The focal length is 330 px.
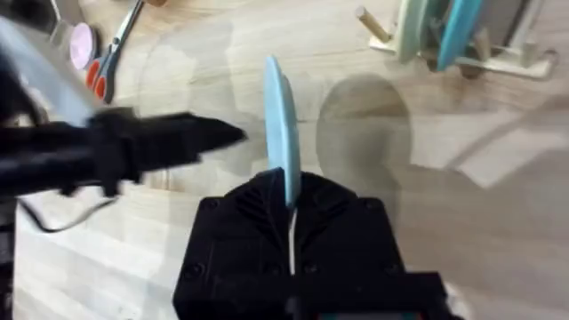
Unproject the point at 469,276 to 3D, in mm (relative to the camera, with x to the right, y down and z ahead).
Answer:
(138, 92, 247)

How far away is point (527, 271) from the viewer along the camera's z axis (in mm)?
227

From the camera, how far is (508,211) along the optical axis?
0.23 meters

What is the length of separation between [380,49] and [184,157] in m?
0.19

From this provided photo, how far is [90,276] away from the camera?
57.4cm

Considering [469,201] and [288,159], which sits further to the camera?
[469,201]

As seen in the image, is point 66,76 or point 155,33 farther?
point 155,33

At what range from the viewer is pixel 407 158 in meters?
0.27

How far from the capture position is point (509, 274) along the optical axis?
23.3 centimetres

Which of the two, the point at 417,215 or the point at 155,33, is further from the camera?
the point at 155,33

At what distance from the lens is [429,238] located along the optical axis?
0.26 meters

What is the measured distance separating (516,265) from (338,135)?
0.555 feet

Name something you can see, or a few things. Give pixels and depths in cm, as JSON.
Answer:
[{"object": "dish rack", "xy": [498, 60], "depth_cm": 22.4}, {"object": "small pink dish", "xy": [82, 44], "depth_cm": 58.1}, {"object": "pale plate", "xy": [413, 26], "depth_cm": 18.2}, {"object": "dark taper", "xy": [209, 138], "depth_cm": 28.6}, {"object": "turquoise plate", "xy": [458, 32], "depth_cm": 17.0}]

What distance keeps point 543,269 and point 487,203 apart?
0.177 ft

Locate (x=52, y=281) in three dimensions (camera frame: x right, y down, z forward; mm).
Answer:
(-477, 255, 658)

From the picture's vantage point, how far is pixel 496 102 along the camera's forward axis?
0.24 m

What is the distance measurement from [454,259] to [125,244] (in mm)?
467

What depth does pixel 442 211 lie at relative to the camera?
0.845ft
